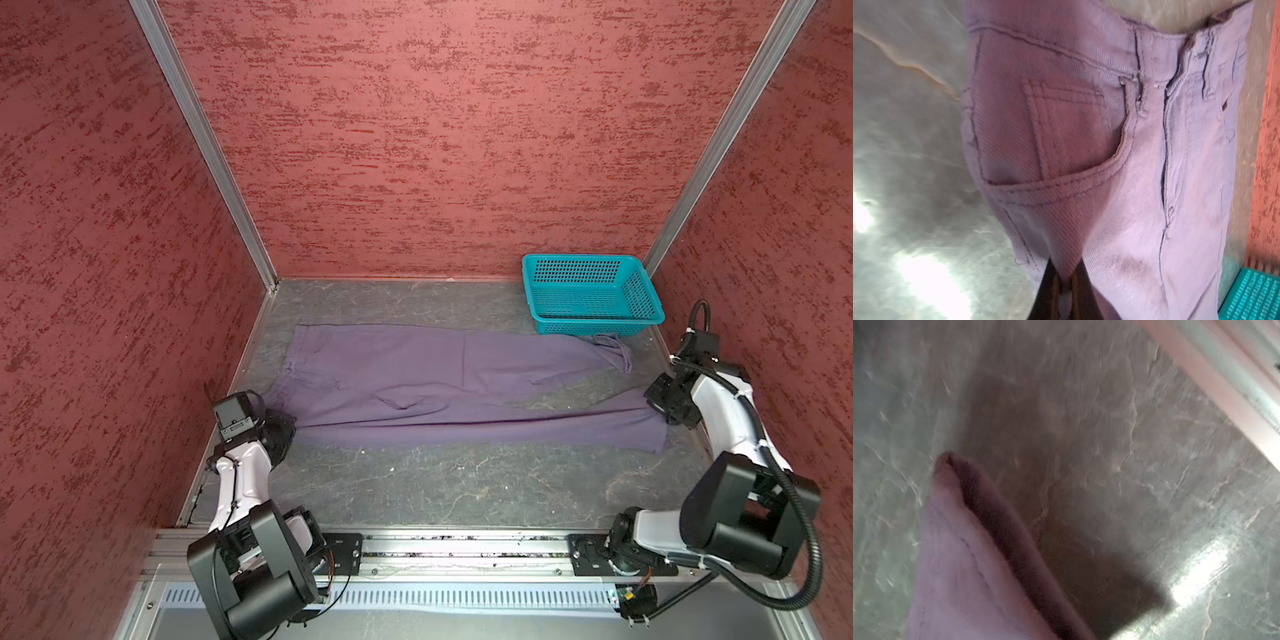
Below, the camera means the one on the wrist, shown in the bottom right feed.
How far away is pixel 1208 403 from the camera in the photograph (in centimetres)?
17.9

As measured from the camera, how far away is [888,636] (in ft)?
0.706

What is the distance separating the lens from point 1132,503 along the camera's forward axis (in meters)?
0.190

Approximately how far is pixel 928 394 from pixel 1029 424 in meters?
0.060

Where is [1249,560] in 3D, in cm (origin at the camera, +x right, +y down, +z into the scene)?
(11.3, 4.6, 18.4)

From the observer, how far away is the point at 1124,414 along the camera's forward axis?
186 millimetres

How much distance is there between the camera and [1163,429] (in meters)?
0.184

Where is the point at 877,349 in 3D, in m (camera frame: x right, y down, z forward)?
(-0.104, -0.067, 0.200)

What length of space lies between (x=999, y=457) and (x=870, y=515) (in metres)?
0.086

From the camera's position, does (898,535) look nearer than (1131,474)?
No

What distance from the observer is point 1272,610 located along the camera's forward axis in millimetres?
184

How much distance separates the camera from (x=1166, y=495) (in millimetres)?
187

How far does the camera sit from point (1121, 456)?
7.40 inches

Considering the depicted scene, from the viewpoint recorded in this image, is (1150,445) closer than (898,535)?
Yes

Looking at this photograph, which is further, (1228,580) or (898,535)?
(898,535)

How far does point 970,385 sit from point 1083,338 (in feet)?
0.225

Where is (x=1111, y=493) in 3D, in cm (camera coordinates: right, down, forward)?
(2.8, 0.8, 19.1)

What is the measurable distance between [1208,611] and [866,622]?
0.710ft

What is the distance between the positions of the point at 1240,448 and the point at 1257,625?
0.345 ft

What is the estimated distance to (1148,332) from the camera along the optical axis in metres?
0.180
